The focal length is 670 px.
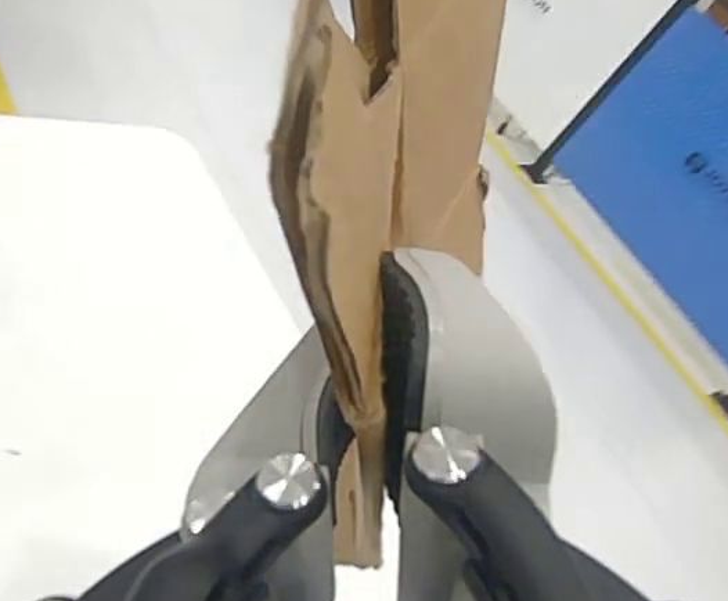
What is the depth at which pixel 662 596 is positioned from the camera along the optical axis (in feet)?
6.787

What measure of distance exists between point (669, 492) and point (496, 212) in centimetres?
147.1

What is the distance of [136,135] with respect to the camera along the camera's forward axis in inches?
40.43

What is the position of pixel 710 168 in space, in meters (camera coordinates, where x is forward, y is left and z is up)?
(2.972, -1.579, 0.593)

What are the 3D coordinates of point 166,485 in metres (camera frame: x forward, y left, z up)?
(0.683, 0.196, -0.191)

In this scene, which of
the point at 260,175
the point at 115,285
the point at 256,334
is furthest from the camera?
the point at 260,175

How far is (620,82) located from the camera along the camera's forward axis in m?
3.227

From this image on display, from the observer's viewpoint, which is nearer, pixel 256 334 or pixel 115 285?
pixel 115 285

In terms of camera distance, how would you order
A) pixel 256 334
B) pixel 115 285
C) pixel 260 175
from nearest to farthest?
pixel 115 285 → pixel 256 334 → pixel 260 175

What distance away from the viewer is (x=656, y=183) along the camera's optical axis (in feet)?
10.358

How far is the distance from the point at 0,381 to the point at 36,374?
0.037m

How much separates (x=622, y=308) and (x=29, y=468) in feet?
10.387

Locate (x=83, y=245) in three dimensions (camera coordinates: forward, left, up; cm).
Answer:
(82.5, 34.2, 7.0)

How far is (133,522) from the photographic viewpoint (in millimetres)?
638

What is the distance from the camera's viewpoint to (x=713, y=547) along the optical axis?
2394 millimetres

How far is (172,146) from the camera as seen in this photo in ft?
3.480

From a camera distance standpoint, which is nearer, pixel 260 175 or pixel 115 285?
pixel 115 285

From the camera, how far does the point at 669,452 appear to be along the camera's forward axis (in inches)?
104.71

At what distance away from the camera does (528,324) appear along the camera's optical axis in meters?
2.717

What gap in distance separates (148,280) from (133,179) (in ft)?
0.634

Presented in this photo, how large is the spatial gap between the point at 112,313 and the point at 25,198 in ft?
0.639

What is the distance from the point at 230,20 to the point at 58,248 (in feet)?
8.622
